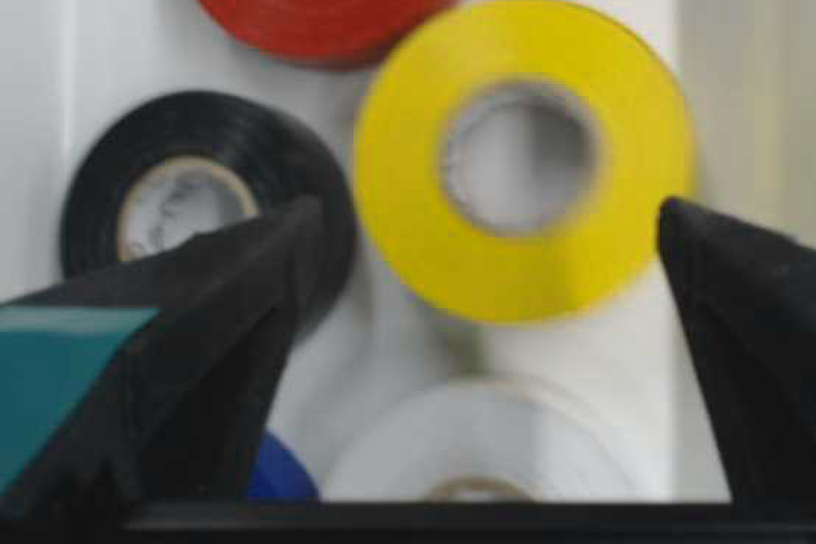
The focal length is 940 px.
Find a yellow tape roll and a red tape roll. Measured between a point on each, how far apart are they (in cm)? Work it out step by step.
Yellow tape roll: pixel (554, 49), depth ≈ 20.3 cm
Red tape roll: pixel (342, 16), depth ≈ 21.4 cm
Difference in the image plane ≈ 4.8 cm
Depth difference = 21.4 - 20.3 = 1.1 cm
Straight-line distance = sqrt(difference in the image plane^2 + depth difference^2) = sqrt(4.8^2 + 1.1^2) = 4.9 cm
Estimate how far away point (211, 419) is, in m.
0.131
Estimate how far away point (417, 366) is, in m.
0.229
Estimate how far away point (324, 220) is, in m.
0.216
